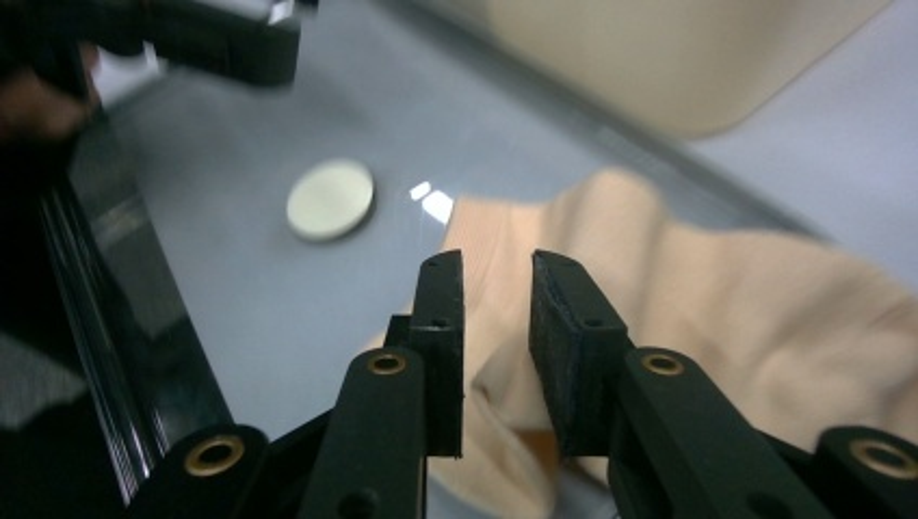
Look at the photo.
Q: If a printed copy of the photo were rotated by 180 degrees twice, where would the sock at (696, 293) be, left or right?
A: Right.
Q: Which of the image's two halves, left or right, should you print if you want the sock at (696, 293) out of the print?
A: Left.
